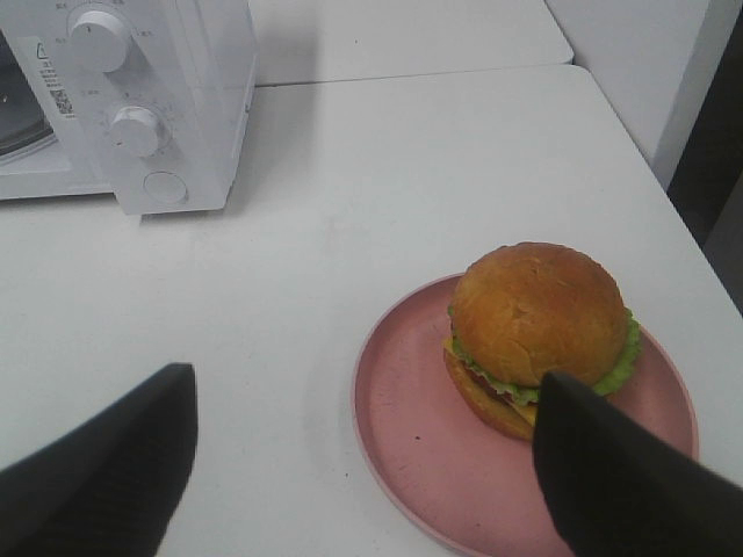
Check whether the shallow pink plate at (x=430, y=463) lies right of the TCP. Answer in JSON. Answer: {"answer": true}
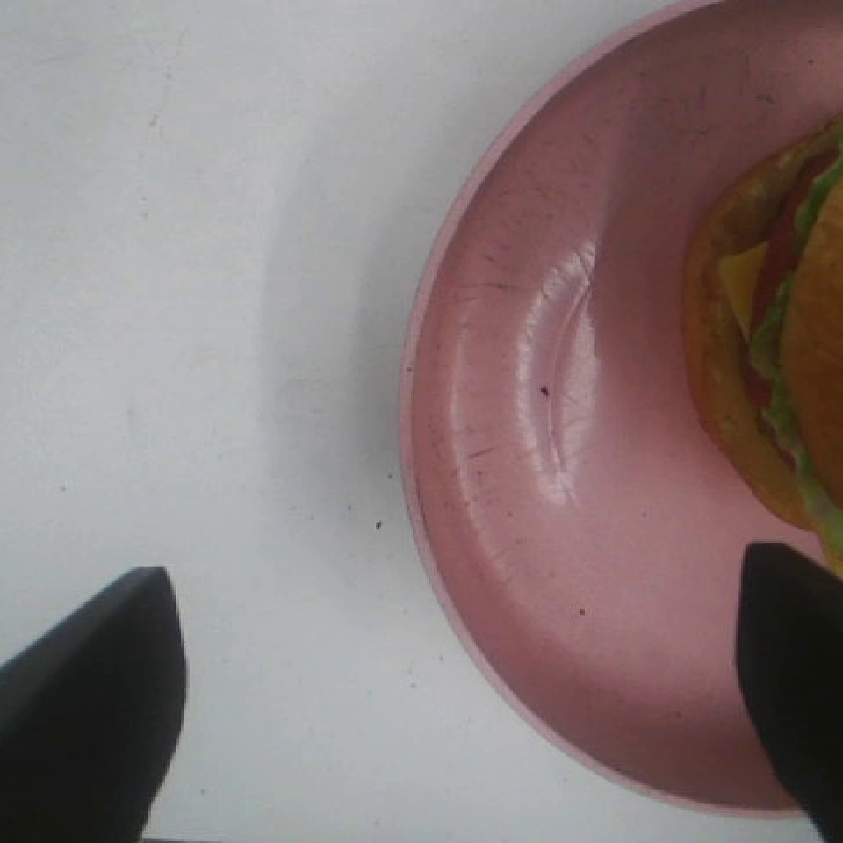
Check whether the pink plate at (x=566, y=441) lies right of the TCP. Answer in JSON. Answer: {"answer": true}
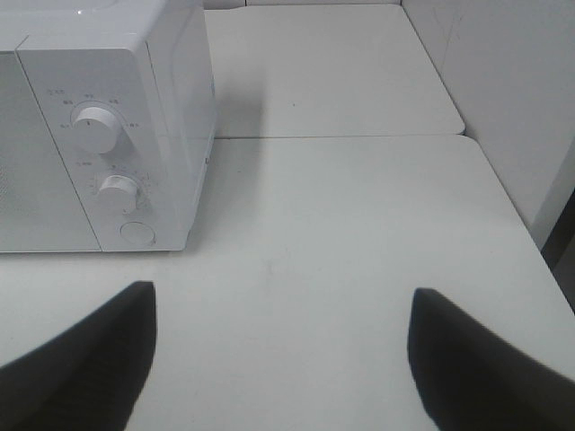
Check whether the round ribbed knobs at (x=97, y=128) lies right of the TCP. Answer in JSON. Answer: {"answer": false}
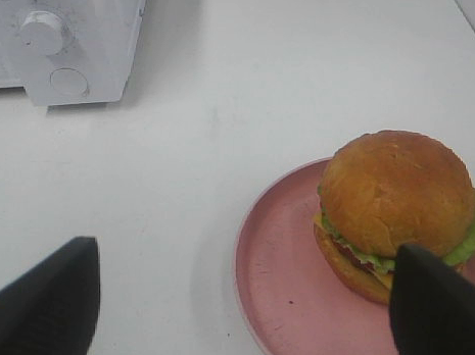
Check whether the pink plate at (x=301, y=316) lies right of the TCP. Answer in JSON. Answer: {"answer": true}
